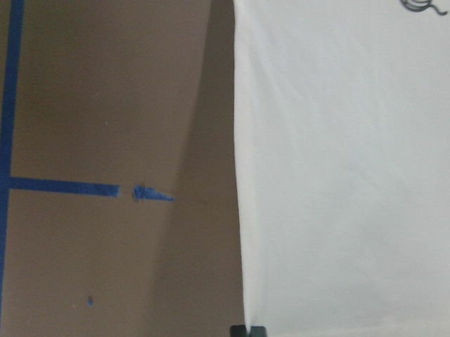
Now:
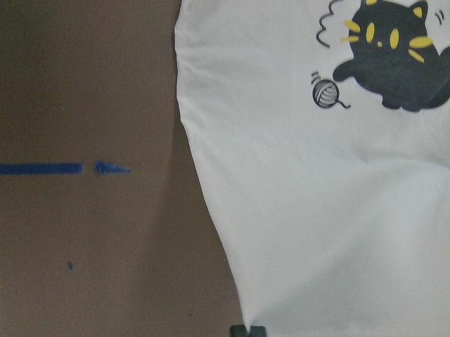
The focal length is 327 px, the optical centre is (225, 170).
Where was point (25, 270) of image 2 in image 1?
[40, 301]
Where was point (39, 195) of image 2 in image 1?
[67, 217]
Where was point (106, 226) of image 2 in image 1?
[137, 261]
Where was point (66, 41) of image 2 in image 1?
[119, 45]
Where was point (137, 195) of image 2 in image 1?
[176, 229]
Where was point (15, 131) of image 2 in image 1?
[50, 142]
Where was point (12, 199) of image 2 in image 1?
[36, 217]
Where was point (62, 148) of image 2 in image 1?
[100, 166]
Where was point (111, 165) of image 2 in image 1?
[151, 191]
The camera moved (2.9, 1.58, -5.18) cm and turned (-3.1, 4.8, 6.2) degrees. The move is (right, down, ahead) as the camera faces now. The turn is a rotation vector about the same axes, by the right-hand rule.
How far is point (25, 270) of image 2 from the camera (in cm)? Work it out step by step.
Same point in image 1: (40, 301)
Lens distortion: small
With the camera's turn undone = (40, 301) rotated by (3.1, -4.8, -6.2) degrees = (22, 308)
Parallax in y = 308 - 270 = 38 px
Pixels from centre = 308 - 170 = 138 px
Depth = (focal length · move down - pixels from centre · move ahead) / parallax = (327 · 1.58 - 138 · (-5.18)) / 38 = (516.66 - (-714.84)) / 38 = 1231.5 / 38 = 32.4 cm
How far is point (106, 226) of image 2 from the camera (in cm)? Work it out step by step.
Same point in image 1: (137, 261)
Lens distortion: small
With the camera's turn undone = (137, 261) rotated by (3.1, -4.8, -6.2) degrees = (118, 255)
Parallax in y = 255 - 226 = 29 px
Pixels from centre = 255 - 170 = 85 px
Depth = (focal length · move down - pixels from centre · move ahead) / parallax = (327 · 1.58 - 85 · (-5.18)) / 29 = (516.66 - (-440.3)) / 29 = 956.96 / 29 = 33.0 cm
